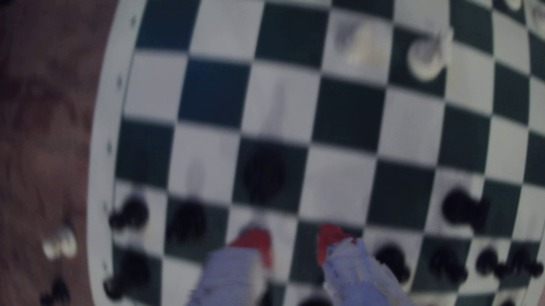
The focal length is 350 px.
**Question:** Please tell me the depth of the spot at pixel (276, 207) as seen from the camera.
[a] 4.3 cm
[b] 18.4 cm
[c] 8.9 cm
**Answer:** b

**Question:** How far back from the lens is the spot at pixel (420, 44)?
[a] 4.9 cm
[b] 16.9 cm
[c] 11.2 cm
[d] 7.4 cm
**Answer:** b

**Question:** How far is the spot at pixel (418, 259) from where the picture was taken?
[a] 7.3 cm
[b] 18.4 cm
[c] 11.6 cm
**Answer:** b

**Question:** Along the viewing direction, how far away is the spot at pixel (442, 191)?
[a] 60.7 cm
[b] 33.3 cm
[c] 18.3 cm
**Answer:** c

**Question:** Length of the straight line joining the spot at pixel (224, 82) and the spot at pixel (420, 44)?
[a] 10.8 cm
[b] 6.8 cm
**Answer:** a

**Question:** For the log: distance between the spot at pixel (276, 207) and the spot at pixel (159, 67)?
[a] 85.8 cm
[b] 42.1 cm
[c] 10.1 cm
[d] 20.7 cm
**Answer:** c

